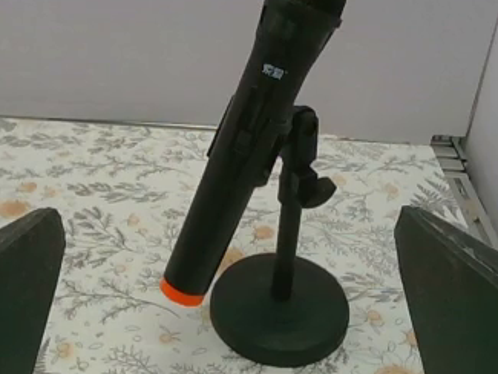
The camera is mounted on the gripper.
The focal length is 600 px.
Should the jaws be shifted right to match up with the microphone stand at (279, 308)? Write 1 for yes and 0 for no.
1

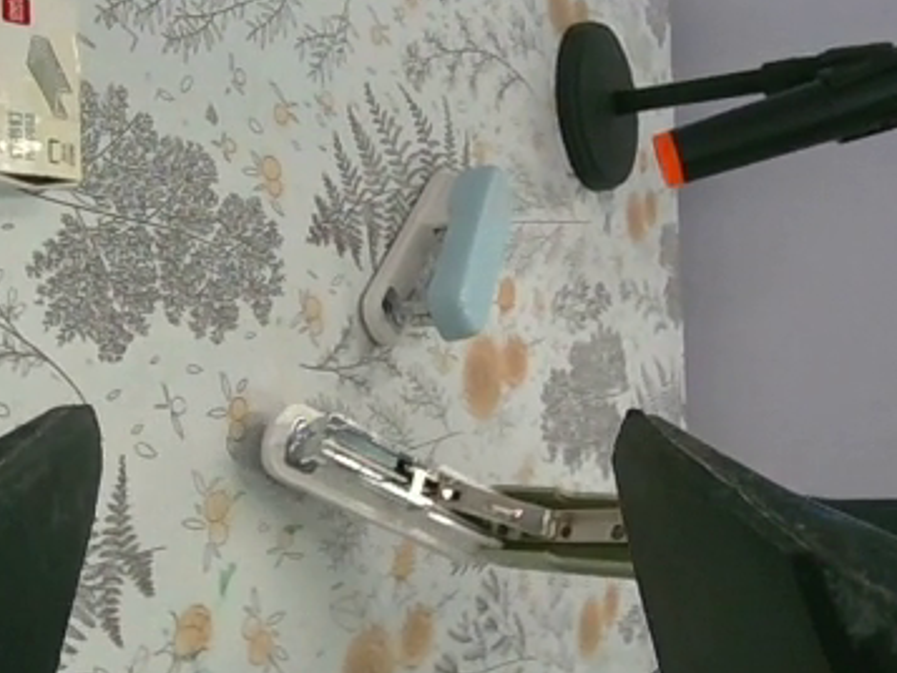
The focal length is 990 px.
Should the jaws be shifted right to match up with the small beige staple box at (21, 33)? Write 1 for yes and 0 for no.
0

